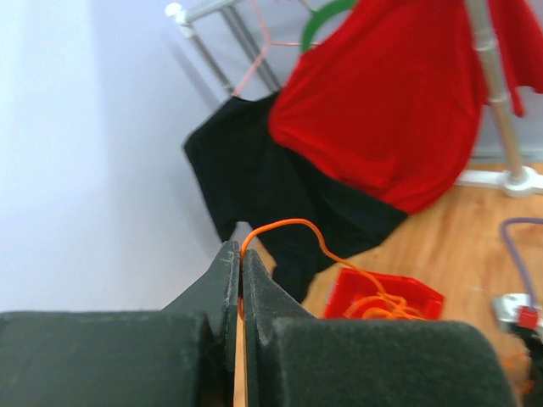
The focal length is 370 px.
How much distance separates the camera from the point at <300, 74> (cm)?
=> 62.6 cm
Check: the point at <203, 143> nearer than 36 cm to camera?
=> No
How much distance separates the camera from the point at <366, 340> (cm)?
=> 3.4 cm
Can you measure the point at <210, 208> to the point at <366, 340> (cm)?
=> 68.7 cm
Which is nearer to the camera, would you say: the point at <288, 71> or the point at <210, 208>?
=> The point at <210, 208>
